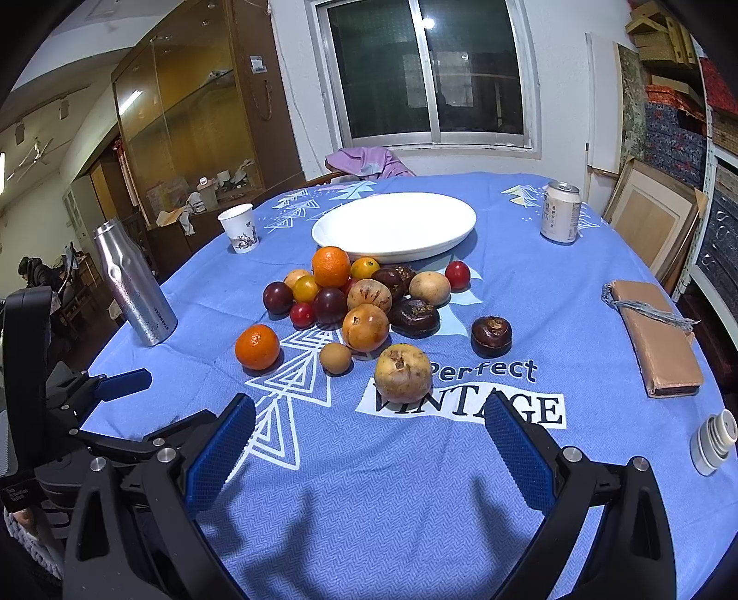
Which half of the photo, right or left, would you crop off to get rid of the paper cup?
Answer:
left
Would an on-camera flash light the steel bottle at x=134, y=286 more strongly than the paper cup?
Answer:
yes
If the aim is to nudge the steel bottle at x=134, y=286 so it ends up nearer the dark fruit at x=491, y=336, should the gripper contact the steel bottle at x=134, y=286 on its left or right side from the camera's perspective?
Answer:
left
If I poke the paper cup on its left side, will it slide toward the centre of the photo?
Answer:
yes
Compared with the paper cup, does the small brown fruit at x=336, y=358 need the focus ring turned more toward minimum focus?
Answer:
yes
